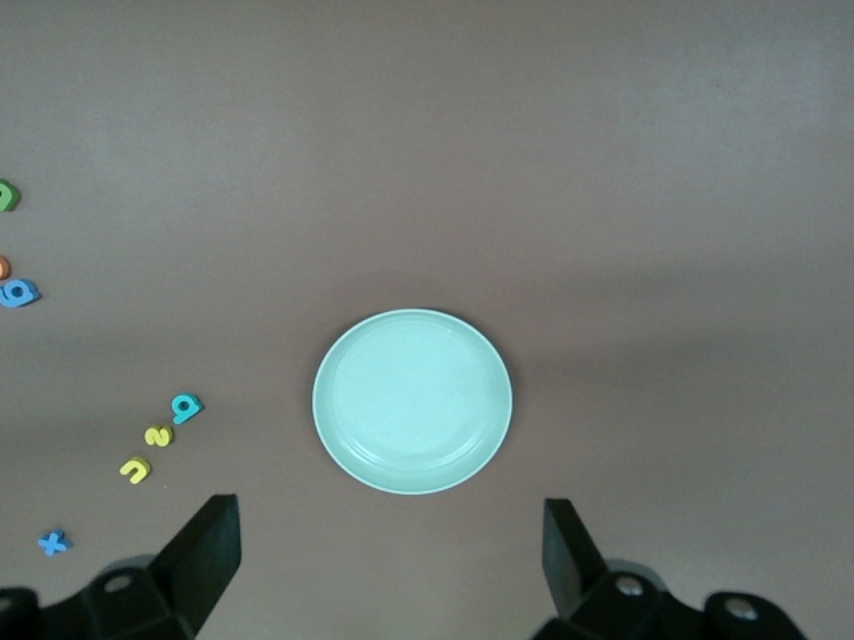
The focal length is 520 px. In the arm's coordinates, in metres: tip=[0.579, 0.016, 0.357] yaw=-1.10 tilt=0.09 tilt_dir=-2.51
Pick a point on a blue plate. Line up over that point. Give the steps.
Blue plate: pixel (414, 394)
Going straight down, the gripper lands at: (409, 312)
Gap right in the image ~ 0.002 m
Gap up in the image ~ -0.090 m
Image right, in the arm's axes = (cos(yaw), sin(yaw)) = (cos(-1.10), sin(-1.10)) = (0.454, -0.891)
Image up, in the arm's axes = (-sin(yaw), cos(yaw)) = (0.891, 0.454)
Move = gap right * image right + gap up * image up = 0.002 * (0.454, -0.891) + (-0.090) * (0.891, 0.454) = (-0.079, -0.043) m
Target = tip + move = (0.579, 0.016) + (-0.079, -0.043) = (0.500, -0.027) m
Length of the move = sqrt((-0.079)**2 + (-0.043)**2) = 0.090 m
Lined up before moving (within 0.02 m)? 0.090 >= 0.02, so no
